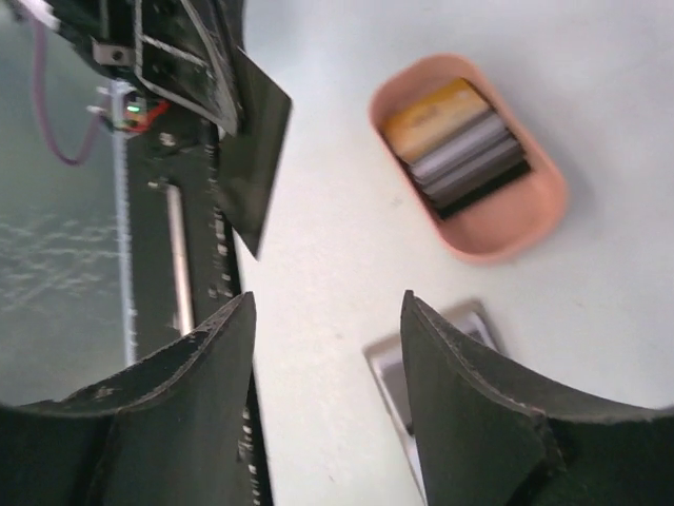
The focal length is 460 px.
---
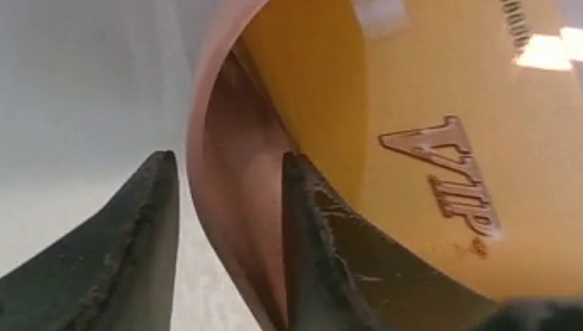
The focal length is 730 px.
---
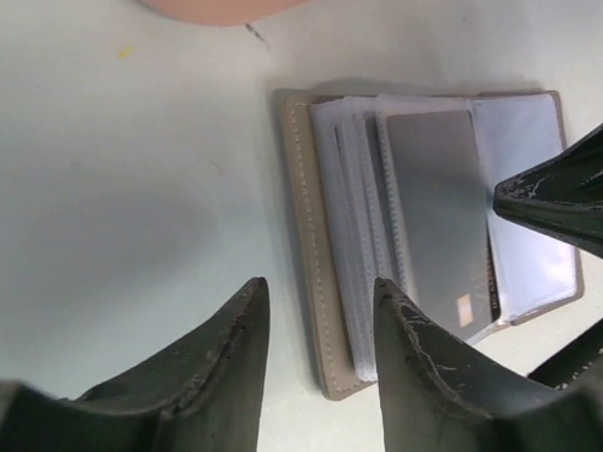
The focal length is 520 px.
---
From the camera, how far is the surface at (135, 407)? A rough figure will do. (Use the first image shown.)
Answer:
~0.06 m
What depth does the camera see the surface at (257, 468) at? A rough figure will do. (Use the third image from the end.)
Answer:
~0.40 m
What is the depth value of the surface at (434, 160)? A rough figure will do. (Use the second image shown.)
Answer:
~0.14 m
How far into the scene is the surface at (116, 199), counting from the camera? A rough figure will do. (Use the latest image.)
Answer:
~0.15 m
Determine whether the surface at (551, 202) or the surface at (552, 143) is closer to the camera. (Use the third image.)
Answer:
the surface at (551, 202)
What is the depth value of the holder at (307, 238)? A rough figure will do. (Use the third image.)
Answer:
~0.18 m
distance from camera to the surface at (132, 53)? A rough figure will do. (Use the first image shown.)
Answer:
~0.24 m
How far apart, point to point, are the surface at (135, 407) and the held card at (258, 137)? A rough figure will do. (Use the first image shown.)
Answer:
~0.16 m
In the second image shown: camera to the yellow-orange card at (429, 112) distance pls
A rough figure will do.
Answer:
~0.14 m
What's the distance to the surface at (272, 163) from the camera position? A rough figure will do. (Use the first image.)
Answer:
~0.20 m
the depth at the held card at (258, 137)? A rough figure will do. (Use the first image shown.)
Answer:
~0.20 m
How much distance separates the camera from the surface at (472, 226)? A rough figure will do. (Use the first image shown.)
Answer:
~0.39 m
